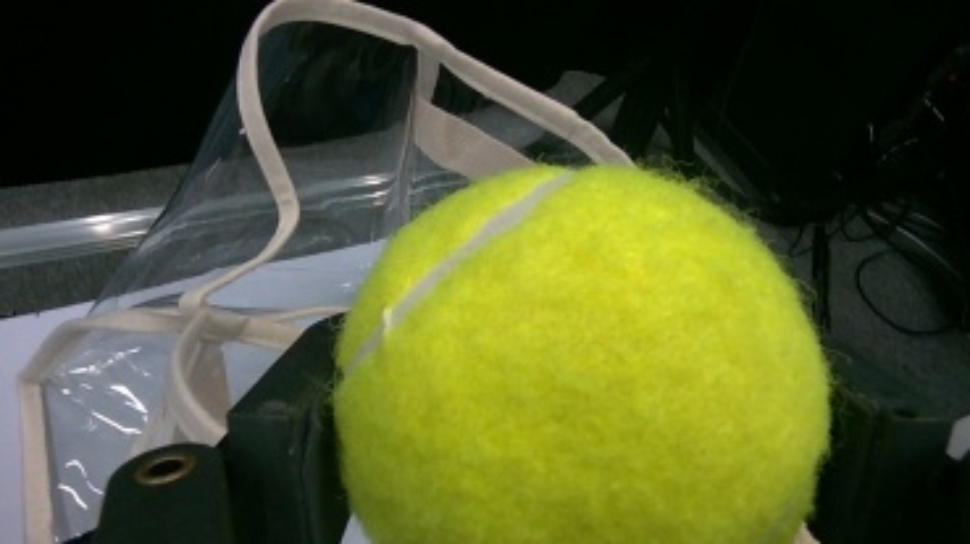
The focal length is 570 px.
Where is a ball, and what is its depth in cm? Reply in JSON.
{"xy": [582, 406], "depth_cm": 6.0}
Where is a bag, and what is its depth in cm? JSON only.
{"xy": [282, 185], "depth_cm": 24.2}
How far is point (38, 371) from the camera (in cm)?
30.9
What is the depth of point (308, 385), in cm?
7.5
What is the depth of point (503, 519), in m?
0.062
